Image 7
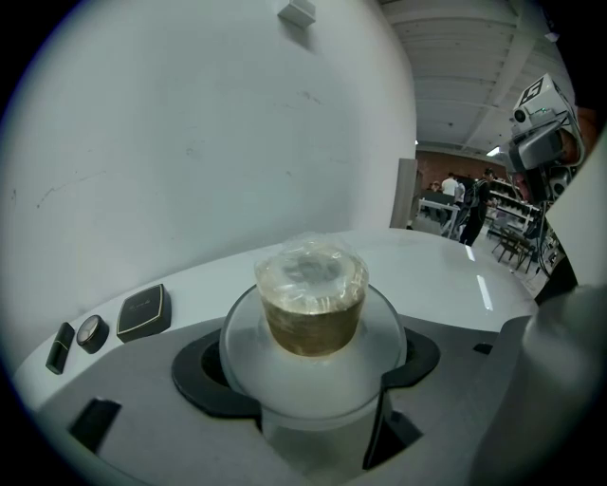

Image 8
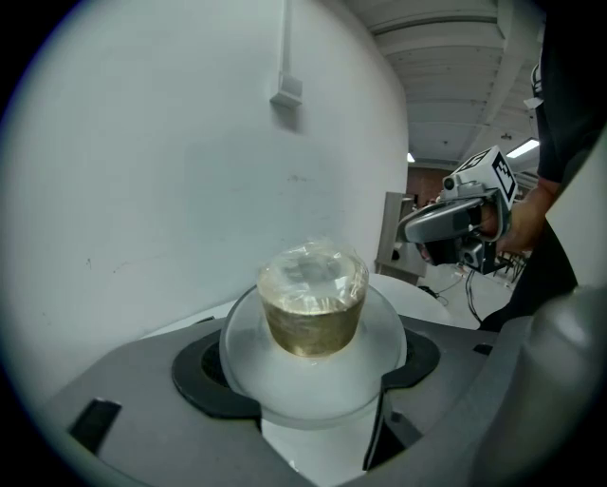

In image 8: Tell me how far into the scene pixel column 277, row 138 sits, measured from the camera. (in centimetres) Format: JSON {"result_cm": 35.3}
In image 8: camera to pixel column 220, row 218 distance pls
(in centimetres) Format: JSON {"result_cm": 31.4}
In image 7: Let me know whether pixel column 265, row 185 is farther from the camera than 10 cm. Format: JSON {"result": true}
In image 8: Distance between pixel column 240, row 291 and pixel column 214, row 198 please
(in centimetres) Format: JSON {"result_cm": 26.9}
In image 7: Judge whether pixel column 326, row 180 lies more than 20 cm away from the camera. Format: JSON {"result": true}
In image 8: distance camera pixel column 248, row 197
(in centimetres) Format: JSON {"result_cm": 34.8}
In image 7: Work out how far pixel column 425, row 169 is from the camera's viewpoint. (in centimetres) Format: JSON {"result_cm": 385.8}
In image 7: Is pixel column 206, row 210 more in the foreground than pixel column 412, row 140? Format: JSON {"result": true}
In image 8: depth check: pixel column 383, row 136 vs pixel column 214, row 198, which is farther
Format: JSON {"result": "pixel column 383, row 136"}
